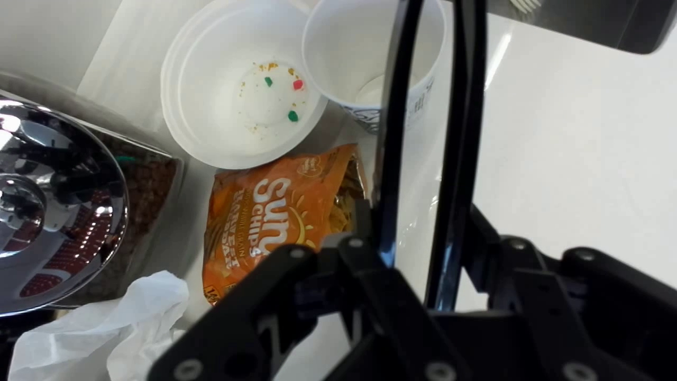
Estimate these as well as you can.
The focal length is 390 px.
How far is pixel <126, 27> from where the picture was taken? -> I'd say 42.6 cm.
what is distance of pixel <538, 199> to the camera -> It's 30.7 cm away.
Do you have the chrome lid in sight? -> yes
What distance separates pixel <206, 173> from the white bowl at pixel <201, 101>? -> My estimate is 7.0 cm.
